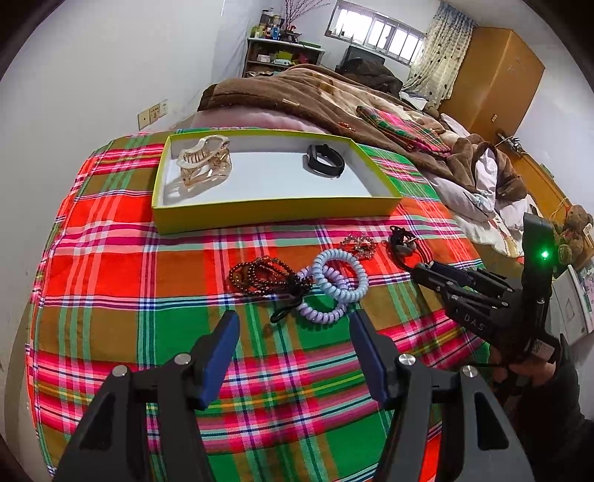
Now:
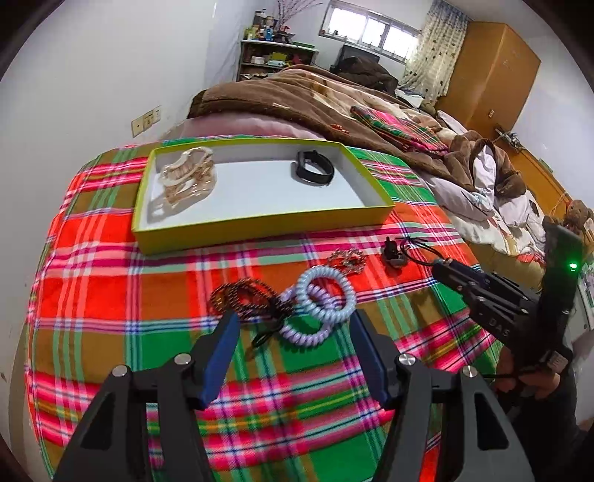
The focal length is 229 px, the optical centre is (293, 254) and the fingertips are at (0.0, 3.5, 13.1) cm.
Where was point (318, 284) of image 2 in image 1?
[332, 266]
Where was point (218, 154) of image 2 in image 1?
[233, 143]
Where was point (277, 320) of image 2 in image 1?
[296, 297]
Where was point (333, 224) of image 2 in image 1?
[344, 212]
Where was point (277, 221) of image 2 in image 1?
[292, 205]
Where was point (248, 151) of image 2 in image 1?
[261, 142]
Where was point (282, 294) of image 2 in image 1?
[299, 274]
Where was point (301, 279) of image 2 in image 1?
[317, 259]
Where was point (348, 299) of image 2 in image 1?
[360, 281]
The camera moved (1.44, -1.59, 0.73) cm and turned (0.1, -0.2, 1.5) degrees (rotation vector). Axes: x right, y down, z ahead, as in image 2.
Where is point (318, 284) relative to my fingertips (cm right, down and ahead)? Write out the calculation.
Same point in image 1: (332, 266)
Lens distortion: small
With the camera's turn undone = (332, 266) rotated by (-0.1, 0.2, -1.5) degrees = (333, 265)
Parallax in y = 265 − 284 = -19 px
Pixels from centre = 265 − 254 = 11 px
Depth = (focal length × move down − pixels from centre × move ahead) / parallax = (229 × (-1.59) − 11 × 0.73) / (-19) = (-364.11 − 8.03) / (-19) = -372.14 / (-19) = 19.6 cm
Right of the camera = (x − centre x) × depth / focal length = (318 − 293) × 19.6 / 229 = 2.1 cm
Down from the camera = (y − centre y) × depth / focal length = (284 − 254) × 19.6 / 229 = 2.6 cm
Offset = (right, down, depth) − fingertips = (2.1, 2.6, 19.6) − (0.0, 3.5, 13.1) = (2.1, -0.9, 6.5) cm
Is that point where the fingertips would close? no
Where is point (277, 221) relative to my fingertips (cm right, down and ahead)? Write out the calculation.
Same point in image 1: (292, 205)
Lens distortion: small
With the camera's turn undone = (292, 205) rotated by (-0.1, 0.2, -1.5) degrees = (292, 205)
Parallax in y = 205 − 221 = -16 px
Pixels from centre = 205 − 254 = -49 px
Depth = (focal length × move down − pixels from centre × move ahead) / parallax = (229 × (-1.59) − (-49) × 0.73) / (-16) = (-364.11 − (-35.77)) / (-16) = -328.34 / (-16) = 20.5 cm
Right of the camera = (x − centre x) × depth / focal length = (277 − 293) × 20.5 / 229 = -1.4 cm
Down from the camera = (y − centre y) × depth / focal length = (221 − 254) × 20.5 / 229 = -3.0 cm
Offset = (right, down, depth) − fingertips = (-1.4, -3.0, 20.5) − (0.0, 3.5, 13.1) = (-1.4, -6.5, 7.4) cm
Is that point where the fingertips would close? no
